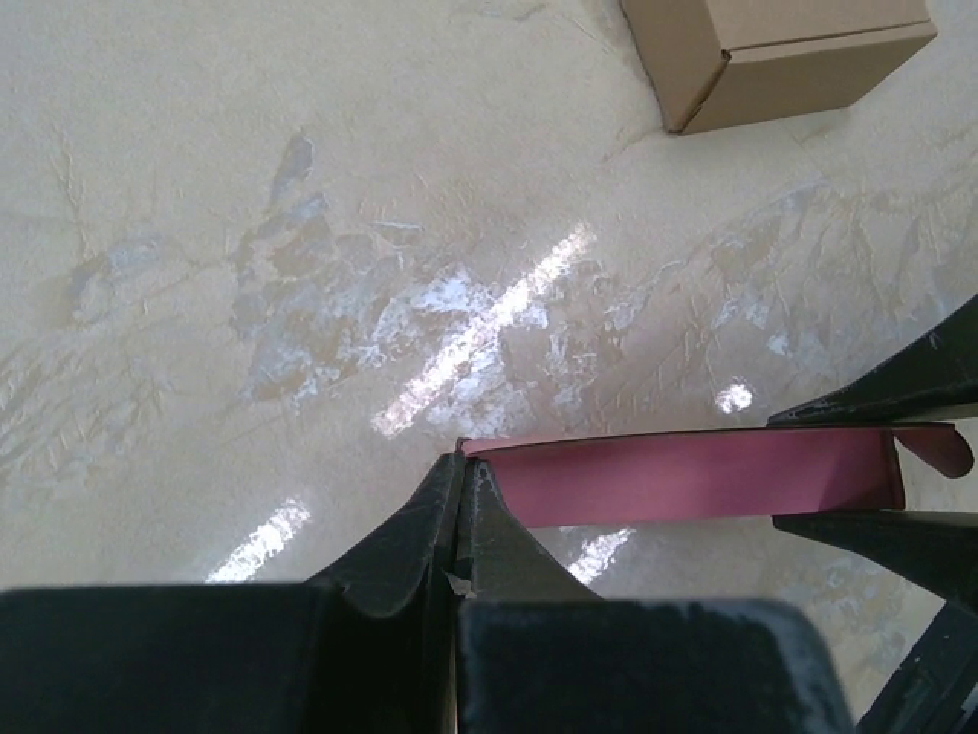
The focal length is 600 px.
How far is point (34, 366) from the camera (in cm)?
23.3
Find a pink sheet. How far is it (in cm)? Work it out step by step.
Position in the image: (657, 477)
Edges: (717, 432), (720, 516)
Size in pixels = sqrt((720 - 717)^2 + (516 - 432)^2) = 84 px
Actual size: about 2.4 cm
Distance = focal length * actual size / size in pixels = 600 * 2.4 / 84 = 17.1 cm
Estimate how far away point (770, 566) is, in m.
0.24
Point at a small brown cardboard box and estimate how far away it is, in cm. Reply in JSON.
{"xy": [728, 61], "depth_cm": 22.4}
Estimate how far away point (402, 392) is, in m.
0.24
